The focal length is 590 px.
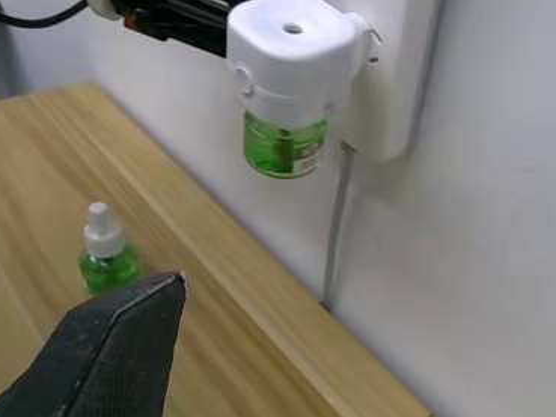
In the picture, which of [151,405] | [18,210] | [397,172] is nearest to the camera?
[151,405]

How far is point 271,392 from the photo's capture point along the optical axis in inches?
15.80

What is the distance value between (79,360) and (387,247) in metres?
0.352

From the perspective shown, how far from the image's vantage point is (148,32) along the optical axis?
34.1 cm

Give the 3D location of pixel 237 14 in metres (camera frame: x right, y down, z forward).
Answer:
(-0.018, -0.087, 0.270)

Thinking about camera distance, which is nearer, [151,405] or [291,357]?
[151,405]

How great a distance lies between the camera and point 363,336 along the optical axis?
0.465 metres

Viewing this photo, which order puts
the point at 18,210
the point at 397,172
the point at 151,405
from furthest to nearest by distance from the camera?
1. the point at 18,210
2. the point at 397,172
3. the point at 151,405

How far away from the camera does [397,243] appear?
0.396m

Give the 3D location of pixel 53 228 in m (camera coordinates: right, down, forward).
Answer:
(-0.195, 0.018, 0.535)

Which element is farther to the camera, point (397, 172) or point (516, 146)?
point (397, 172)

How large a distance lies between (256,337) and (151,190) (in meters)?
0.210

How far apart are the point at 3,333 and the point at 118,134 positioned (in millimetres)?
280

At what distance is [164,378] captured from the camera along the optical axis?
0.314 feet

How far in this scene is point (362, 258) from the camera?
436 millimetres

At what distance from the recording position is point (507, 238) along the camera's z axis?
0.313m

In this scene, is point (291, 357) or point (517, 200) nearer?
point (517, 200)

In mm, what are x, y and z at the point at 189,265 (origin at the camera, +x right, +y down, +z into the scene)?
(-73, 48, 496)

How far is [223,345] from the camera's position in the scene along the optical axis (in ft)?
1.413

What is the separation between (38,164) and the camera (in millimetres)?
613

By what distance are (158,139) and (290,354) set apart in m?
0.338

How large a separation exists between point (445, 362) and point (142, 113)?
0.451 metres

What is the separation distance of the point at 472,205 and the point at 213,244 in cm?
25.5
